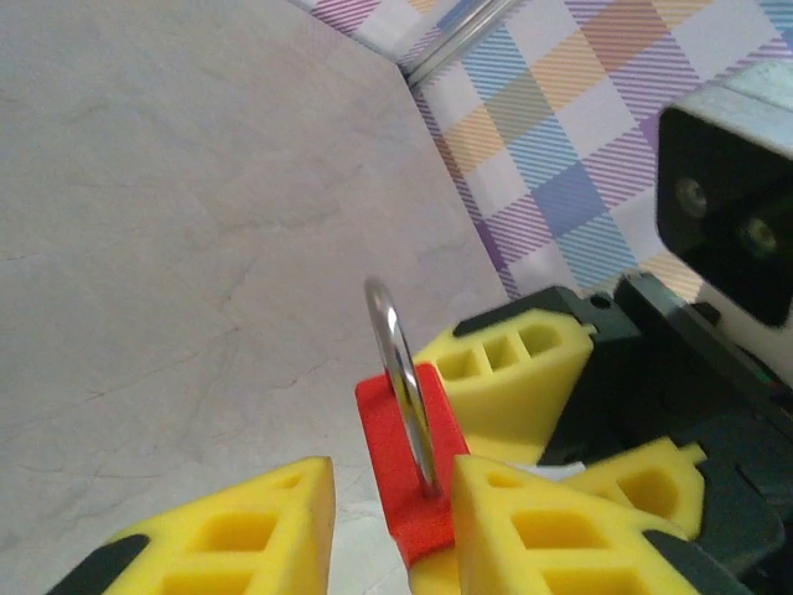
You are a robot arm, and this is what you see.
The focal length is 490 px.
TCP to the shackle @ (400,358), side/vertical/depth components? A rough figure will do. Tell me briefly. I'd say 1 millimetre right, 21 millimetres up and 10 millimetres forward.
